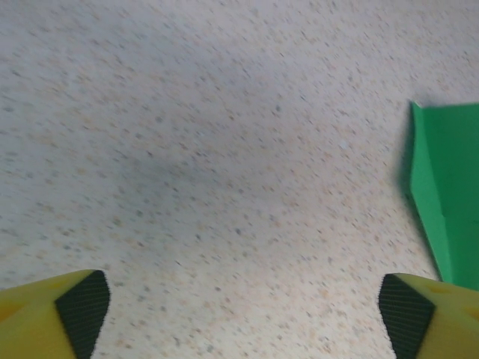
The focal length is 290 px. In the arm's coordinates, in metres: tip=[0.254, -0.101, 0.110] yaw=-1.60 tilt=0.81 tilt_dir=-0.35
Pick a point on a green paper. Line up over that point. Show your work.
Green paper: at (444, 173)
Going straight down, the gripper lands at: (194, 274)
Error right in the picture ≈ 0.216 m
Error up in the picture ≈ 0.084 m
Picture right, in the arm's axes = (cos(yaw), sin(yaw)) = (cos(-1.60), sin(-1.60)) = (-0.029, -1.000)
Picture up, in the arm's axes = (-sin(yaw), cos(yaw)) = (1.000, -0.029)
Move = error right * picture right + error up * picture up = 0.216 * (-0.029, -1.000) + 0.084 * (1.000, -0.029) = (0.078, -0.218) m
New position = tip + move = (0.254, -0.101) + (0.078, -0.218) = (0.332, -0.319) m
Length of the move = sqrt(0.078^2 + (-0.218)^2) = 0.232 m
Lined up already (within 0.02 m)? 0.232 >= 0.02, so no
